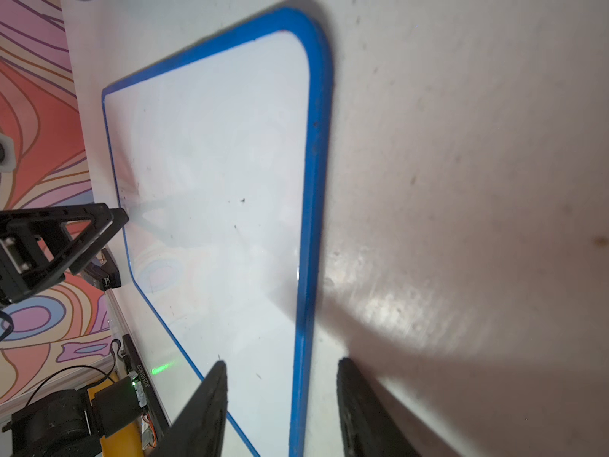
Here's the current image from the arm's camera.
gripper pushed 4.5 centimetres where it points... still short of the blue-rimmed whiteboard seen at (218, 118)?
yes
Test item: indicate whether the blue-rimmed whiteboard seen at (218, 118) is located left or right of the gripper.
I'd say left.
